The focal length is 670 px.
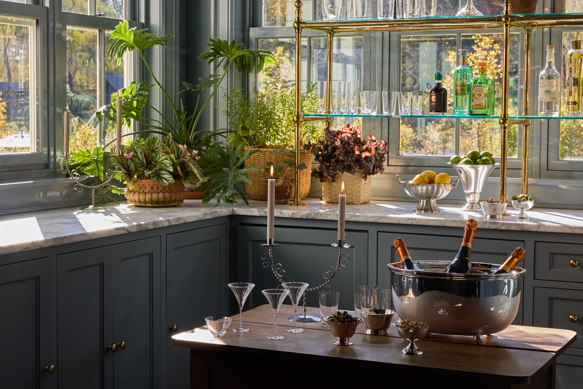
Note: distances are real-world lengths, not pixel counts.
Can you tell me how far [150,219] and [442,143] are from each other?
171 cm

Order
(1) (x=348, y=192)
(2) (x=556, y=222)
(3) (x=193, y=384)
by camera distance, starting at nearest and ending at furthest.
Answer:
(3) (x=193, y=384), (2) (x=556, y=222), (1) (x=348, y=192)

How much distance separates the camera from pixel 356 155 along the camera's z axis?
344 cm

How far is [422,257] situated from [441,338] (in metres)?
1.39

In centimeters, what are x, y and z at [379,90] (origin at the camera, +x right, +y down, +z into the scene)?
(49, -58, 376)

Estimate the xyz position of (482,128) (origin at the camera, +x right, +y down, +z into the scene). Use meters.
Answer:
(1.03, -0.36, 3.64)

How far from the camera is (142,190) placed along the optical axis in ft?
10.6

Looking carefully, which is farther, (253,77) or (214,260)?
(253,77)

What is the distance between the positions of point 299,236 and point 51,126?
4.26ft

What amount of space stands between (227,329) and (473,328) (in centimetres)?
62

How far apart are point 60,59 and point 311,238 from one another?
4.88 feet

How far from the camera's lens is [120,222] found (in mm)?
2708

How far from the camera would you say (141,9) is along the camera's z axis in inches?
150

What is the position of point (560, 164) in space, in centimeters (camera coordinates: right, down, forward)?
(139, -16, 351)

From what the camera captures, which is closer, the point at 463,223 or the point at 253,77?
the point at 463,223

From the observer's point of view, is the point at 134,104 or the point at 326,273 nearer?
the point at 326,273

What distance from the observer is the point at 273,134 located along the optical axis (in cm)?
368

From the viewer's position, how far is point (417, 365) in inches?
57.6

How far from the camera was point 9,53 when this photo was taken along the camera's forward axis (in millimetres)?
3037

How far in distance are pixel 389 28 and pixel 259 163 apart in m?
0.97

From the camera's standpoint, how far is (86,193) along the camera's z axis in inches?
131

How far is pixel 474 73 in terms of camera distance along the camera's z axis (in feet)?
11.8

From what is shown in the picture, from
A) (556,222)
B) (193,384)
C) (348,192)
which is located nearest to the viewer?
(193,384)
